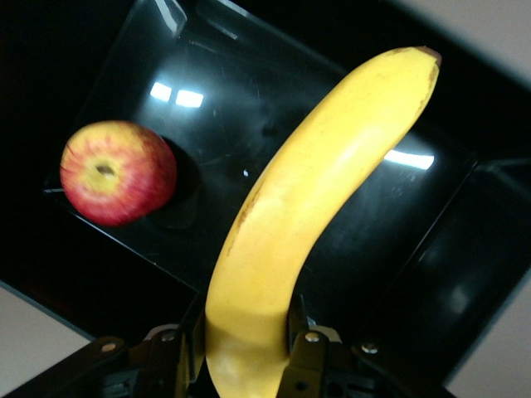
Query: What are the coordinates, in cm, of the banana in a camera-centered frame with axes x right, y forward, z up?
Result: [1.4, 11.8, -0.8]
Query: Compute the position of the apple relative to the camera in cm. Axis convention: x right, y forward, z up.
Result: [-9.5, 20.3, 1.9]
